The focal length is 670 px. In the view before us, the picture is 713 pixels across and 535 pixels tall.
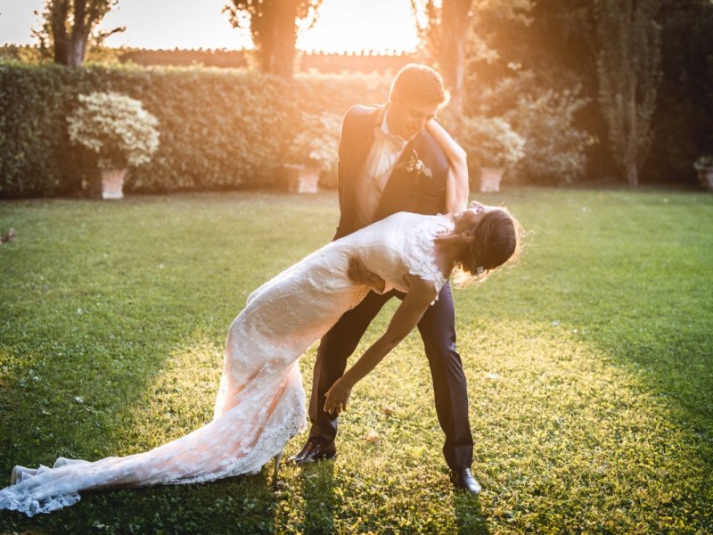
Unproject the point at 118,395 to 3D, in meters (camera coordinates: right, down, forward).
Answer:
(-1.47, 0.79, 4.13)

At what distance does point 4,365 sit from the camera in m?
4.48

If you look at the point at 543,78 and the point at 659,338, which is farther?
the point at 543,78

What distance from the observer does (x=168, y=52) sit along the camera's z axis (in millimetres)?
20791

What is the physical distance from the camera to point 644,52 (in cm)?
1665

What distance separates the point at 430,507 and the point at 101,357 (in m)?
2.74

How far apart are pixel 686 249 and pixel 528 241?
84.8 inches

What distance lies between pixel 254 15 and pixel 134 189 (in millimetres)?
4936

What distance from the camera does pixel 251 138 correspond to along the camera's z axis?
48.4ft

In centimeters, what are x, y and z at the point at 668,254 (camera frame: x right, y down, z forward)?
(417, -17, 884)

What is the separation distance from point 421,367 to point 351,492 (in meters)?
1.73

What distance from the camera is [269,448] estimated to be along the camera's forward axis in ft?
10.4

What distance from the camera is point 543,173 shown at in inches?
674

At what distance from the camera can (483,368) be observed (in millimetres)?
4798

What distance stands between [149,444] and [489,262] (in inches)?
80.5

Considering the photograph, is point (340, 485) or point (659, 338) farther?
point (659, 338)

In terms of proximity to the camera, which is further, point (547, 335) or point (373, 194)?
point (547, 335)

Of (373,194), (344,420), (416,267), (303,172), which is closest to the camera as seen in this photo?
(416,267)

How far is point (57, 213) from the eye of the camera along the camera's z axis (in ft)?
35.1

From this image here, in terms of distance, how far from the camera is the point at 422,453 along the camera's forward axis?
3590mm

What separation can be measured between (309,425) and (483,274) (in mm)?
1507

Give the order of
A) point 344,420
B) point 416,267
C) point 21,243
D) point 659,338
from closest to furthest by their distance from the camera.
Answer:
point 416,267, point 344,420, point 659,338, point 21,243

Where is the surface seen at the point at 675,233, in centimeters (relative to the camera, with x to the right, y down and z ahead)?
(501, -54, 1042)
